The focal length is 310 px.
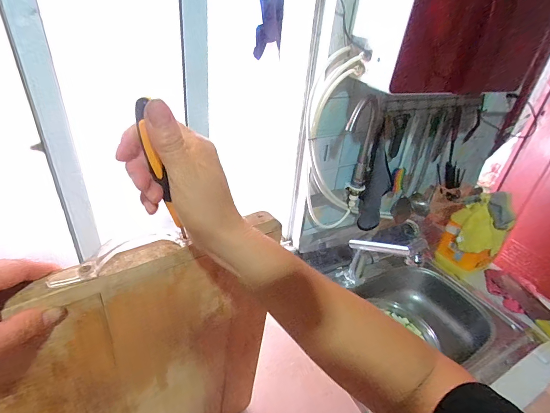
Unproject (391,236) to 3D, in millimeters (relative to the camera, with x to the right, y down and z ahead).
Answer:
(471, 119, 1232)

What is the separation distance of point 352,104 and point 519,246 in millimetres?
1927

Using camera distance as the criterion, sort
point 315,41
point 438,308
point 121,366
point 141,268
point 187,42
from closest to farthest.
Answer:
point 141,268 < point 121,366 < point 187,42 < point 315,41 < point 438,308

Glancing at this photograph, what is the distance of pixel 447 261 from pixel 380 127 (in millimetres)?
596

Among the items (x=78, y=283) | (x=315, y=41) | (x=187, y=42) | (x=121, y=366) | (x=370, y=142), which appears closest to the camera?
(x=78, y=283)

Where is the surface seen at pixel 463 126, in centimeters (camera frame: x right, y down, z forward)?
(66.8, -28.2, 108.4)

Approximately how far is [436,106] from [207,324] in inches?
36.00

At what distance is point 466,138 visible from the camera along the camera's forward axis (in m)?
1.136

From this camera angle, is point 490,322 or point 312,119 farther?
point 490,322

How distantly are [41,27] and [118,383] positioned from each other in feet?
1.651

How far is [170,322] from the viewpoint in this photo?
346 mm

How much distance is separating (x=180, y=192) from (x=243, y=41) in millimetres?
766

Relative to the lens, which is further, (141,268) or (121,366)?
(121,366)

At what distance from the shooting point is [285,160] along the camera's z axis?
94.9 centimetres

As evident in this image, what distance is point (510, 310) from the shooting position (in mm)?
966

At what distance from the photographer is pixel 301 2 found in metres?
0.728

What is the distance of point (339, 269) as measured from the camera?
104.1 centimetres

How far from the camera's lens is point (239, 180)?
1051mm

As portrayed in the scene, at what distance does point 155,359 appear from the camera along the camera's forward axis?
0.368 metres

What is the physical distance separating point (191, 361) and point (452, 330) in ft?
3.129

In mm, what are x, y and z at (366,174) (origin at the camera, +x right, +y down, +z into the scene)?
(282, -101, 942)

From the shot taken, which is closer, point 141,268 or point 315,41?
point 141,268

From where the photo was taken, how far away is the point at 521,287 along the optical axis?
106.8 cm
